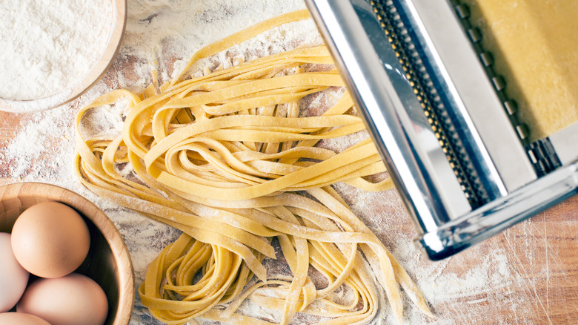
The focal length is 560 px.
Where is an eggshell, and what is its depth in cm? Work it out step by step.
Position in the image: (50, 240)
Edge pixels: (12, 234), (89, 245)
Apparent span = √((89 - 12)² + (245 - 234)²) = 78 px
Actual span ≈ 4.6 cm
Depth = focal length × actual span / apparent span = 560 × 4.6 / 78 = 33.0 cm
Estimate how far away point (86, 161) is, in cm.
39.8
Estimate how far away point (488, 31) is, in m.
0.25
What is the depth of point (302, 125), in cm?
39.8
